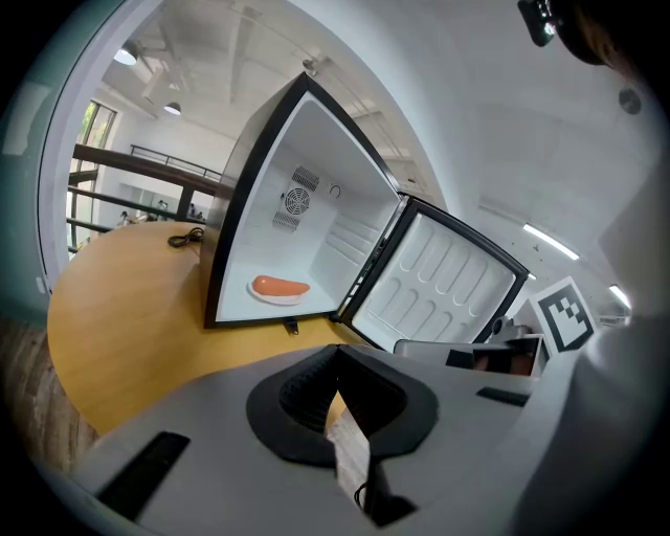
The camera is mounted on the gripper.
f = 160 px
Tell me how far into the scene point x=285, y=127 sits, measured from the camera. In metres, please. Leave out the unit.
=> 0.170
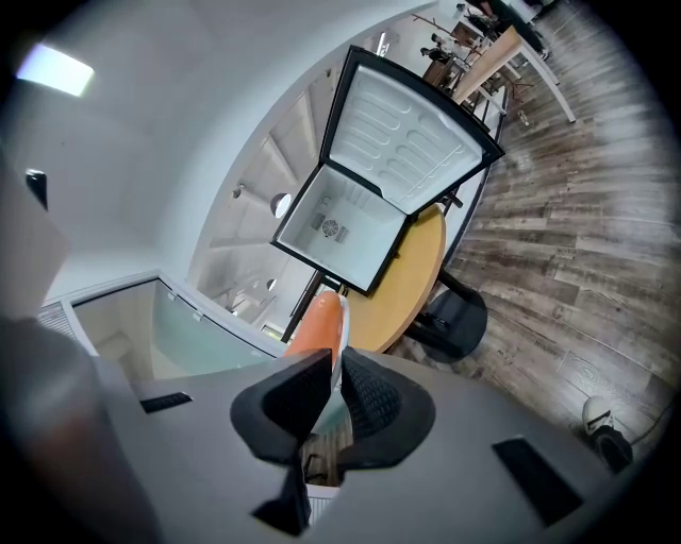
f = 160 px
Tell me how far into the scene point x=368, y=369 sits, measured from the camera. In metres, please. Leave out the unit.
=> 0.078
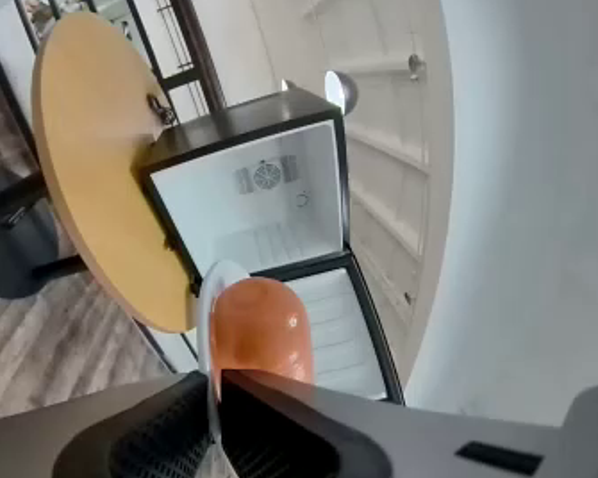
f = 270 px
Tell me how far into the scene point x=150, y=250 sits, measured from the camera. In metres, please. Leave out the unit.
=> 0.538
